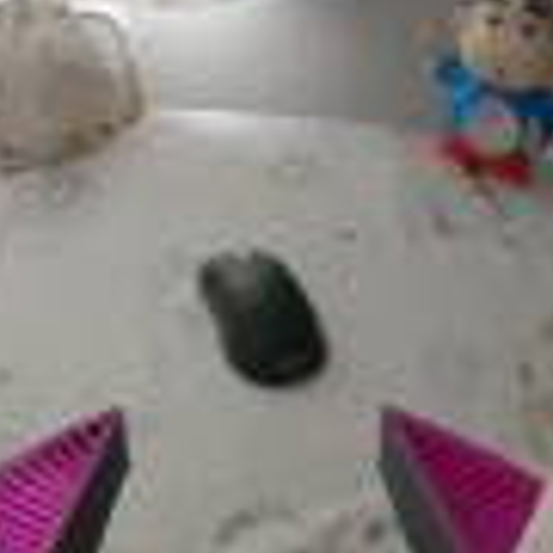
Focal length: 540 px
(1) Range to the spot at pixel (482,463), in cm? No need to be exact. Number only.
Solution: 12
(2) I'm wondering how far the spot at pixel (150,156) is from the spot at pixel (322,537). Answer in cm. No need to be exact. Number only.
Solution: 43
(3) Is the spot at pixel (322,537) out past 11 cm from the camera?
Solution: Yes.
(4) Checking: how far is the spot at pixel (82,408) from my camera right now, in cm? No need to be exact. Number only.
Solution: 31
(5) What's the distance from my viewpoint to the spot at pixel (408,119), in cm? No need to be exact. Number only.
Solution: 89
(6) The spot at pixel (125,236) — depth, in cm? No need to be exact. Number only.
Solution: 45
